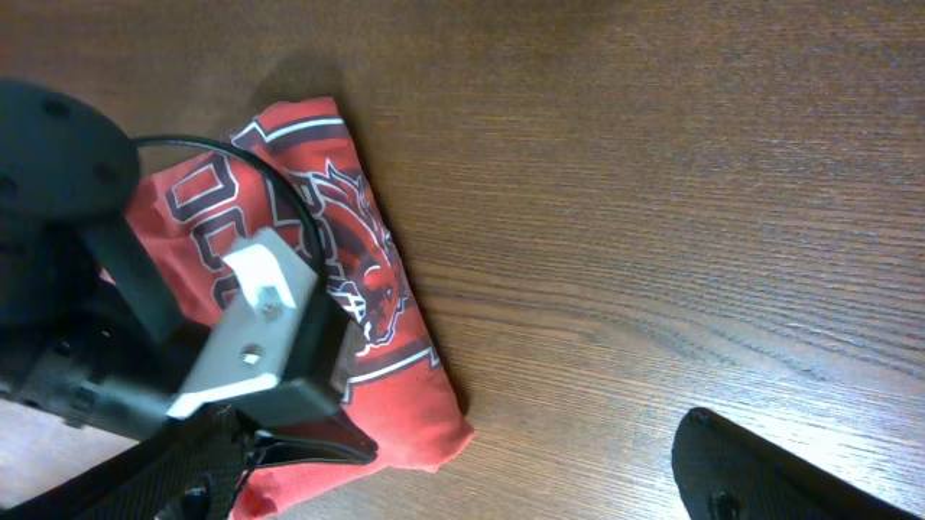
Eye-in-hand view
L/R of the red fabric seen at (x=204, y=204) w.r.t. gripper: left
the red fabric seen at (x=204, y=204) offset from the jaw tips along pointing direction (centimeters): 18.1
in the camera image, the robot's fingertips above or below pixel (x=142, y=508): above
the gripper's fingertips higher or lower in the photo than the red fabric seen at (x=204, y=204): lower
